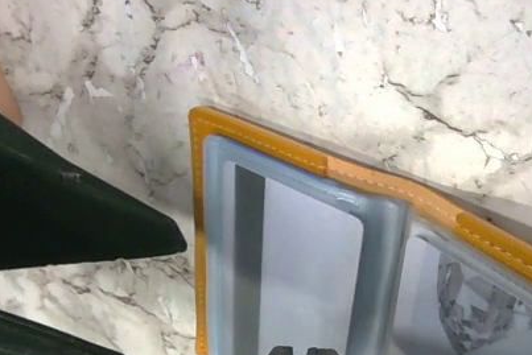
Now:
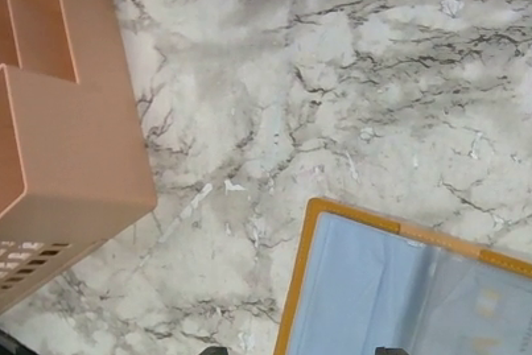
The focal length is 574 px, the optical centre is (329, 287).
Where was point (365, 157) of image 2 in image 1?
[257, 36]
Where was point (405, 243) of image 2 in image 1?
[335, 195]
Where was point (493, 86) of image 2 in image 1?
out of view
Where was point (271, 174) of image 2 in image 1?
[137, 71]
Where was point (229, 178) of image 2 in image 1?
[88, 78]
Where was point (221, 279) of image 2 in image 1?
hidden
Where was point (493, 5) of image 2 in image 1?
out of view
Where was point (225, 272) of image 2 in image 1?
hidden
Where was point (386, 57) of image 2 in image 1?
out of view
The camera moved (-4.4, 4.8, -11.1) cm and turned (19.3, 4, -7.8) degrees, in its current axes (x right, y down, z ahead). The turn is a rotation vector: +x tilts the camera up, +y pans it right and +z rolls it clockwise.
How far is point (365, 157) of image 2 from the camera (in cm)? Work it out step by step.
In image 1: (257, 36)
Lens distortion: small
Corrected for the turn = (257, 36) rotated by (-19.3, -4, 7.8) degrees = (243, 233)
Shift in x = 243 - 365 = -122 px
Pixels from centre = 243 - 329 = -86 px
Depth = (focal length * move right - pixels from centre * move ahead) / shift = (574 * (-4.4) - (-86) * (-11.1)) / (-122) = (-2525.6 - 954.6) / (-122) = -3480.2 / (-122) = 28.5 cm
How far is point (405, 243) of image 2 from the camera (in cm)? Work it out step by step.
In image 1: (335, 195)
Lens distortion: small
Corrected for the turn = (335, 195) rotated by (-19.3, -4, 7.8) degrees = (294, 389)
Shift in y = 389 - 243 = 146 px
Pixels from centre = 389 - 287 = 102 px
Depth = (focal length * move down - pixels from centre * move ahead) / shift = (574 * 4.8 - 102 * (-11.1)) / 146 = (2755.2 - (-1132.2)) / 146 = 3887.4 / 146 = 26.6 cm
